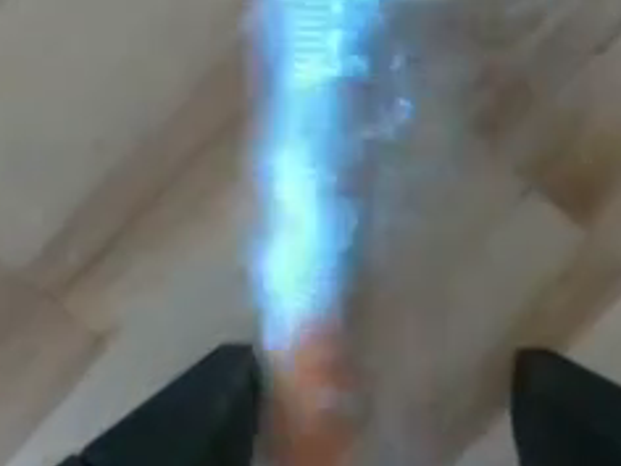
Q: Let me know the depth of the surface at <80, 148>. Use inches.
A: 3.4 inches.
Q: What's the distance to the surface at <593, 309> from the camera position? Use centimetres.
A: 9.1 centimetres.
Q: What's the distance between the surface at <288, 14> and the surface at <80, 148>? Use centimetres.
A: 2.5 centimetres.
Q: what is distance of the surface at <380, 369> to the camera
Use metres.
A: 0.093 metres.
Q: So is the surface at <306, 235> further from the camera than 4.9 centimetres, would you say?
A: Yes.
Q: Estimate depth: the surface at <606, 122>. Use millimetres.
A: 87 millimetres.
